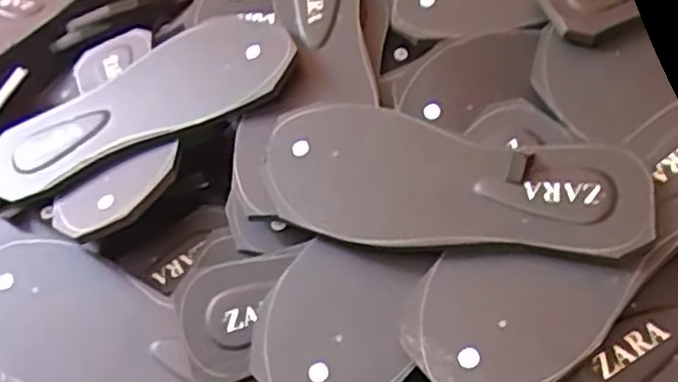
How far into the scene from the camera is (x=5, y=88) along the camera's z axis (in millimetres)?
614

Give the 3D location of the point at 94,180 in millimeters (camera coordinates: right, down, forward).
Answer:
(-183, -8, 535)

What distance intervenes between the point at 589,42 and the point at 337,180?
0.649 feet

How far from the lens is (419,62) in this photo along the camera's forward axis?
1.734ft

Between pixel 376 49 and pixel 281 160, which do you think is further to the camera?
pixel 376 49

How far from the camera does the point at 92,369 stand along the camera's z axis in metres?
0.486

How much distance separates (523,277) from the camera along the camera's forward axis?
418 mm

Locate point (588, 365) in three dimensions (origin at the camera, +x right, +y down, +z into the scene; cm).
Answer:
(13.7, 9.6, 39.5)

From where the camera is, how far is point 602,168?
43.0cm

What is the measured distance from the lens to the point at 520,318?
0.405 m

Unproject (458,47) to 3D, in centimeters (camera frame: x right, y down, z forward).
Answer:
(8.7, -10.4, 52.1)

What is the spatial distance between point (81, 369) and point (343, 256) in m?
0.197

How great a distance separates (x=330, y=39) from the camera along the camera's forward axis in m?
0.553

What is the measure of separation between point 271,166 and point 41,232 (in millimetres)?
195

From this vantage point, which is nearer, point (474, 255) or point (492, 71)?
point (474, 255)

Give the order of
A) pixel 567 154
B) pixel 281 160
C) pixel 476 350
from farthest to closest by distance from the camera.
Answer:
pixel 281 160 → pixel 567 154 → pixel 476 350

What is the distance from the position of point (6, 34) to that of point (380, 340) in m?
0.506

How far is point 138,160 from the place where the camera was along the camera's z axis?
1.737 feet

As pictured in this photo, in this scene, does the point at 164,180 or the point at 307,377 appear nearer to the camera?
the point at 307,377

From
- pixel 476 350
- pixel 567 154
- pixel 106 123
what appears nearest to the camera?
pixel 476 350

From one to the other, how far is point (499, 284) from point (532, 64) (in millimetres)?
171

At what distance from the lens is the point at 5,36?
2.290 feet

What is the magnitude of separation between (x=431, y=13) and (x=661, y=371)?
0.311 metres
